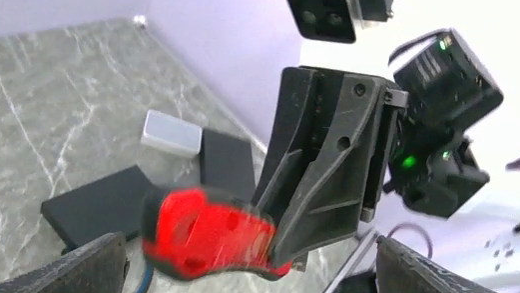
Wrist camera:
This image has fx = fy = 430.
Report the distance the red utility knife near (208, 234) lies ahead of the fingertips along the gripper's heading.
1.4 cm

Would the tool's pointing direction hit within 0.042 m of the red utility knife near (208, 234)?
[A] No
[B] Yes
B

